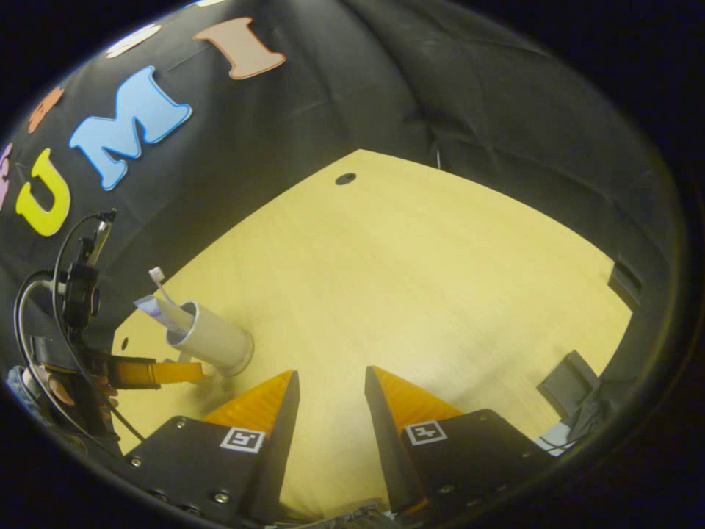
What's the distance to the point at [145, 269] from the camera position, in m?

0.51 meters.

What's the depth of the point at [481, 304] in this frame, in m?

0.22 meters.

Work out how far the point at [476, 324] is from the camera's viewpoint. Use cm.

21 centimeters.

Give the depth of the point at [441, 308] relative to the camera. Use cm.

24 centimeters.

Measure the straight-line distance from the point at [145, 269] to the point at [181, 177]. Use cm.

35 centimeters.

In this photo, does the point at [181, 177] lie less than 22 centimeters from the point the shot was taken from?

Nope.

